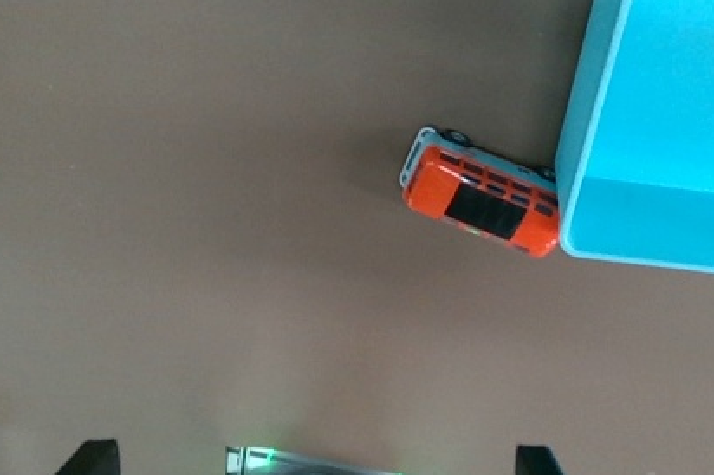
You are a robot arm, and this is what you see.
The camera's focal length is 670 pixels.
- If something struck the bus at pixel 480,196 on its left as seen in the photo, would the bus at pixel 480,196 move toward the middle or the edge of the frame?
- The edge
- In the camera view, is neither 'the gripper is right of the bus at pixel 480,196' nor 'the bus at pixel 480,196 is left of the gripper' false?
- No
